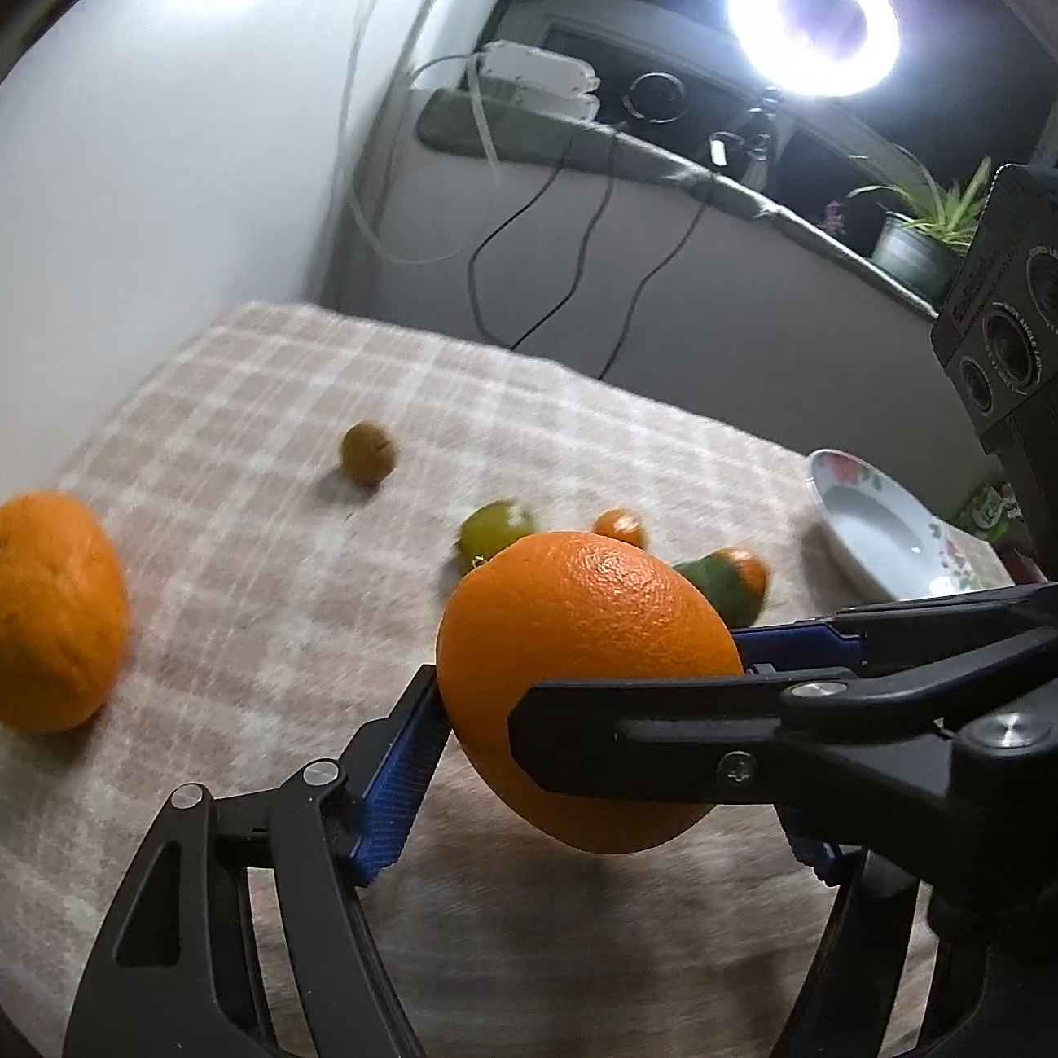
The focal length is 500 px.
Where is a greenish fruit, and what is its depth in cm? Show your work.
Location: (500, 523)
Edge pixels: (457, 550), (526, 509)
Size in the image = √((526 - 457)² + (550 - 509)²) = 80 px
Real size ≈ 3.1 cm
Depth = focal length · real size / size in the image = 500 · 3.1 / 80 = 19.4 cm
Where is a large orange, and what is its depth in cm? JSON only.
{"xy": [559, 603], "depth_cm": 8.9}
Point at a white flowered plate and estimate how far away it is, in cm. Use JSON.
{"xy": [893, 548], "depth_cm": 34.1}
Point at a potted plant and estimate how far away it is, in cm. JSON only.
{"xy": [921, 247], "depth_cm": 55.3}
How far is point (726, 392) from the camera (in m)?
0.674
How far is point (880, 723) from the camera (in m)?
0.044
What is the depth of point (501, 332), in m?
0.574
